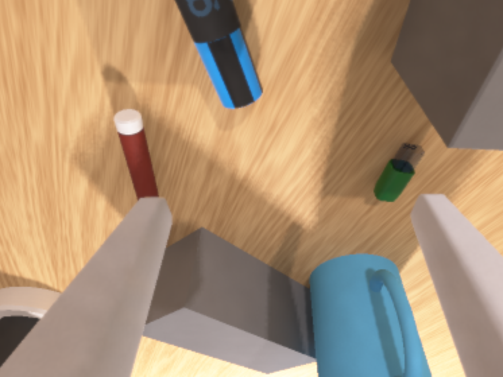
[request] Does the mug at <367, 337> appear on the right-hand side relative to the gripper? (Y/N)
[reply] Y
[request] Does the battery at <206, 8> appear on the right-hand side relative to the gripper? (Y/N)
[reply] N
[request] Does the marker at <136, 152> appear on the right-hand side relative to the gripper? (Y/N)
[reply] N
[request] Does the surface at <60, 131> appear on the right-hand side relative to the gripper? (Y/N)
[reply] N
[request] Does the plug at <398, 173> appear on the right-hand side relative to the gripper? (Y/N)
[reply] Y
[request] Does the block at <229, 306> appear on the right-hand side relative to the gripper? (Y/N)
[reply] N
